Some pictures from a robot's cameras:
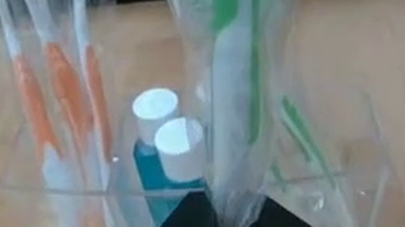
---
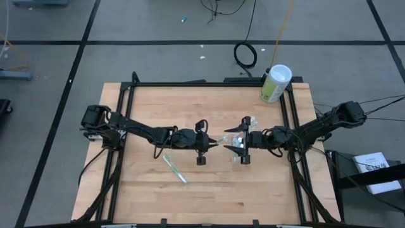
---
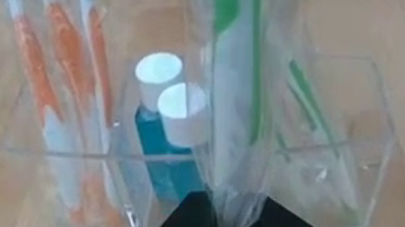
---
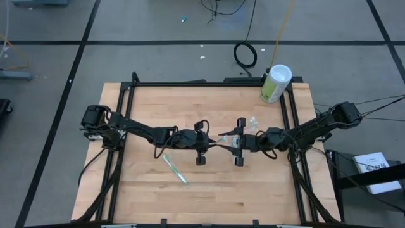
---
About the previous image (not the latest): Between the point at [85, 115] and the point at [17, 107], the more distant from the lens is the point at [17, 107].
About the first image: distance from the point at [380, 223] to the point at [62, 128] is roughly 185 mm
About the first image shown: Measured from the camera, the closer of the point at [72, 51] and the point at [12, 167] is the point at [72, 51].
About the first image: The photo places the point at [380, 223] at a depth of 281 mm.
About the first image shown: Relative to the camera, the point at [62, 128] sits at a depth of 254 mm.
